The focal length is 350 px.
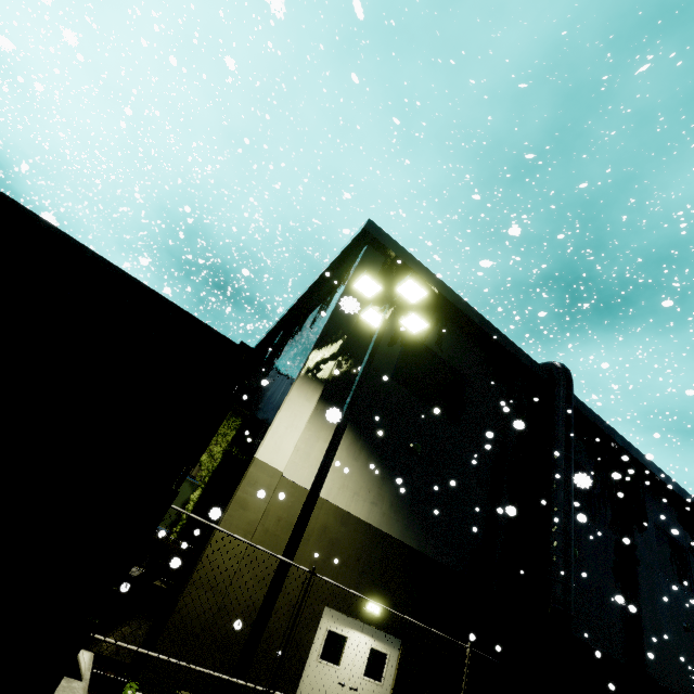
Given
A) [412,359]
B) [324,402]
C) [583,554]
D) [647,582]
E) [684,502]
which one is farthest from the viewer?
[684,502]

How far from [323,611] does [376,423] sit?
5.83 meters

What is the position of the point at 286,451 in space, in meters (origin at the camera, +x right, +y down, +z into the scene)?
(-1.79, 3.11, 10.30)

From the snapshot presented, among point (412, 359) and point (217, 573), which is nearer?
point (217, 573)

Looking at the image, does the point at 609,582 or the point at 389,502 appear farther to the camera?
the point at 609,582

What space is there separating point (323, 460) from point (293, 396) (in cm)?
394

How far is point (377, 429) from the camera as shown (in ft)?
42.1

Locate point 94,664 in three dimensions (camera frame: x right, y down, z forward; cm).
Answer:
(-506, 636, 696)

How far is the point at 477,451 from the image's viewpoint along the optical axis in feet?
49.6

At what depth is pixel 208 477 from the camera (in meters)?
10.9

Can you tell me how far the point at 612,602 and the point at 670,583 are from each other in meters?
6.58

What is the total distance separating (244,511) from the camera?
9.19 metres

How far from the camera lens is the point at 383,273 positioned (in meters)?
15.7

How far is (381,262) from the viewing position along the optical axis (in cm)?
1521

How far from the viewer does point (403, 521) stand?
12.1 metres

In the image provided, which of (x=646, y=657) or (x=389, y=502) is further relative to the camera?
(x=646, y=657)

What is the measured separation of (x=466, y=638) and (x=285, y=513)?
26.1ft

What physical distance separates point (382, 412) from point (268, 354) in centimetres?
1123

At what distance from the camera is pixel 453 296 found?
641 inches

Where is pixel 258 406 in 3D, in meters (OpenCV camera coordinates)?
(-4.33, 2.89, 16.98)

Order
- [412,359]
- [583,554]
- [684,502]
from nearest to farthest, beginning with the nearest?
[412,359]
[583,554]
[684,502]

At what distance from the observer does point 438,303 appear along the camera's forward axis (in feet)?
53.8

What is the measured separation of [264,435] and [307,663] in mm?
6089
